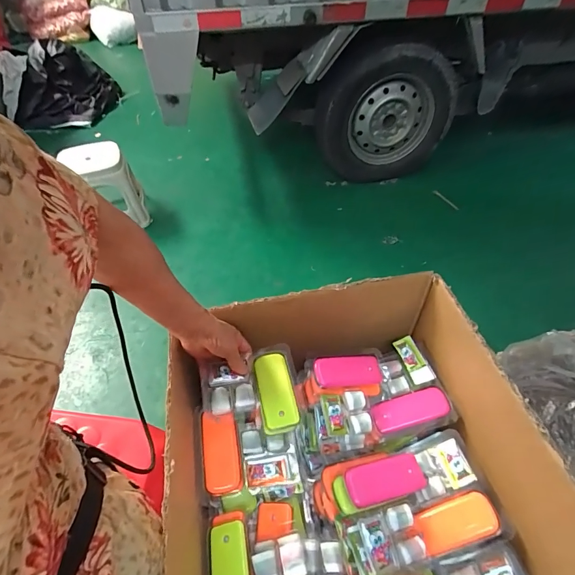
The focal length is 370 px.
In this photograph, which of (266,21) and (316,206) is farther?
(316,206)

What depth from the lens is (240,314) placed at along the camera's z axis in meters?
0.52

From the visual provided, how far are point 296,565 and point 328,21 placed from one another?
1538mm

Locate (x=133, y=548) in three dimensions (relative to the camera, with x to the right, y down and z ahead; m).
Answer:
(-0.133, 0.226, 0.319)

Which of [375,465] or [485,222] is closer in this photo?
[375,465]

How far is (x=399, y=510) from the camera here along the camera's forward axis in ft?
1.45

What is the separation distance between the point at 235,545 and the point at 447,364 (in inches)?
14.14

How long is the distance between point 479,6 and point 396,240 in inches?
35.59

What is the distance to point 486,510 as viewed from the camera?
43.4 centimetres

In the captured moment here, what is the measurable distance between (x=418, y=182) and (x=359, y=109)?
48.1 centimetres

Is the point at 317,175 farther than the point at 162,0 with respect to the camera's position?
Yes

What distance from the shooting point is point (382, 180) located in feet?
5.91

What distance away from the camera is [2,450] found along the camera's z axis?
163 millimetres

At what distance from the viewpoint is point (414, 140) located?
1716 millimetres

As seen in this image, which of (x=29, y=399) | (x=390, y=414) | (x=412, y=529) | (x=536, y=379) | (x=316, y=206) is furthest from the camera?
(x=316, y=206)

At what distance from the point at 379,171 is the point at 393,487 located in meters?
1.54

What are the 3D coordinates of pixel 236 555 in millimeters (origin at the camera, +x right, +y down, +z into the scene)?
(-58, 305, 418)

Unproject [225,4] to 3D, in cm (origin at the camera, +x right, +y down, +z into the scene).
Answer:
(-20.2, -92.7, 120.8)

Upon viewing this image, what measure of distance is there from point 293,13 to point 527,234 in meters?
1.27

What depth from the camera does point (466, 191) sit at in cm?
183.2

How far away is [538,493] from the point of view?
40.7cm

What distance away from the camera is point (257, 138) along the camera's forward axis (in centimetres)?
168.9

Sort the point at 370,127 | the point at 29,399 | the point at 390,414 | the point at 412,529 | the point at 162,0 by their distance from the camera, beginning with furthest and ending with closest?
the point at 370,127
the point at 162,0
the point at 390,414
the point at 412,529
the point at 29,399
